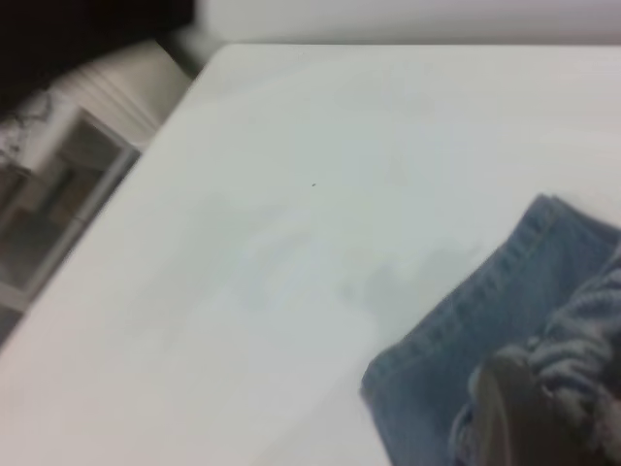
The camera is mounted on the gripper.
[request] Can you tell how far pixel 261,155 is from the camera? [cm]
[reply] 67 centimeters.
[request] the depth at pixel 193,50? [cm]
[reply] 95 centimeters.
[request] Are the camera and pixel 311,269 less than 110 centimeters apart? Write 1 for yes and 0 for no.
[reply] 1
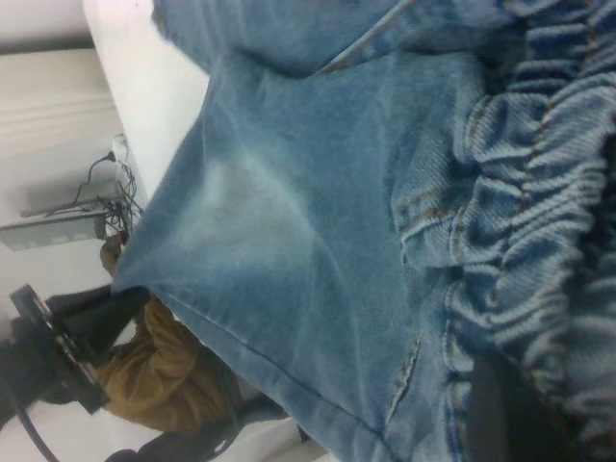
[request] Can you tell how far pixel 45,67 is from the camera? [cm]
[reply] 113 centimeters.
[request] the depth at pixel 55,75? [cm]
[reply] 114 centimeters.
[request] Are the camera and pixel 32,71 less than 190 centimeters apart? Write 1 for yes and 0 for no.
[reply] 1
